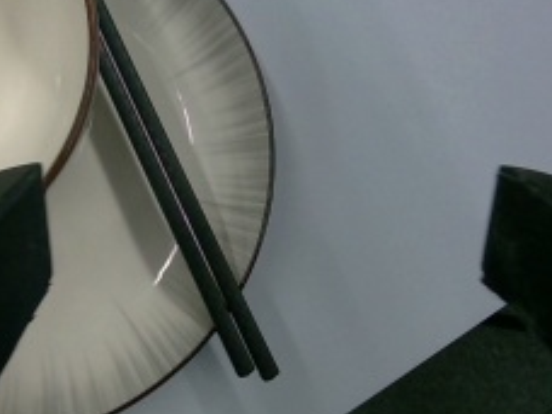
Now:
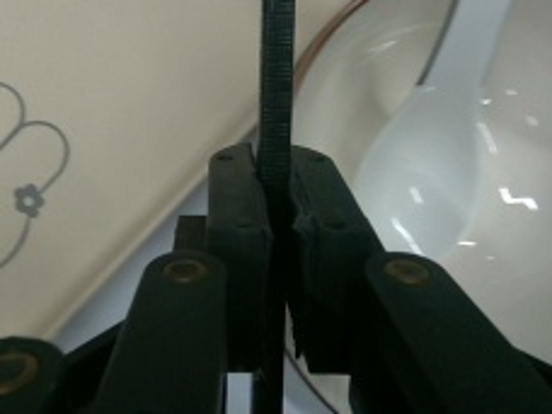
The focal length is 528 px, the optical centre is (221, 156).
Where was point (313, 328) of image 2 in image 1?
on the gripper
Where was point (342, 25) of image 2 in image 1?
out of view
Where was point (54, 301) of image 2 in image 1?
out of view
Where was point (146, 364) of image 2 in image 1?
on the gripper
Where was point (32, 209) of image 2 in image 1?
out of view
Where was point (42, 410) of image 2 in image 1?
on the gripper
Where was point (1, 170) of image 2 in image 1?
out of view
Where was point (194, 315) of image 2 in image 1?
on the gripper
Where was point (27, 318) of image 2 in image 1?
out of view
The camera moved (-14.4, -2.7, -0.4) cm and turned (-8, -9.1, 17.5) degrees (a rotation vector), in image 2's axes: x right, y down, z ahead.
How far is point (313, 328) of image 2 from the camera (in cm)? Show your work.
Match in image 1: it moves with the camera, so can't triangulate
Depth ≈ 7.7 cm
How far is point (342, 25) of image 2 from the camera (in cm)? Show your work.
Match in image 1: out of view, so can't triangulate
Depth ≈ 13.3 cm
